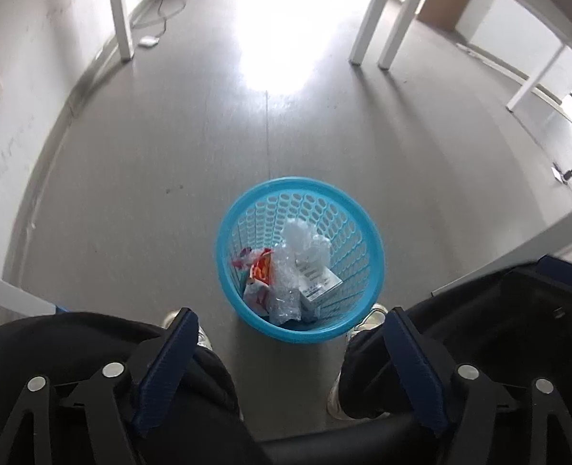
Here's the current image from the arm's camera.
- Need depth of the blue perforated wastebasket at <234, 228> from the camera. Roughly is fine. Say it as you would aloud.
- forty-eight centimetres
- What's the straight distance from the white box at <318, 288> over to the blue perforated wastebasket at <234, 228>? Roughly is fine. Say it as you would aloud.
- nineteen centimetres
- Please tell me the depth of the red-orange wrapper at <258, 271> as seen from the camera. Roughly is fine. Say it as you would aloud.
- fifty-one centimetres
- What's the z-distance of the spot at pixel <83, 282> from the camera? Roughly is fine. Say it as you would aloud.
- sixty-one centimetres
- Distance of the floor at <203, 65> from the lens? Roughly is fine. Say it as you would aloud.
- one hundred three centimetres
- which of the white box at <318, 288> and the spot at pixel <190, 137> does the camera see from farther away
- the spot at pixel <190, 137>
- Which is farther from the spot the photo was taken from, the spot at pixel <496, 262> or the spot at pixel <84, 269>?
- the spot at pixel <84, 269>
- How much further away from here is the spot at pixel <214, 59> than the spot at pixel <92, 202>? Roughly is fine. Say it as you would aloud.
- thirty-five centimetres
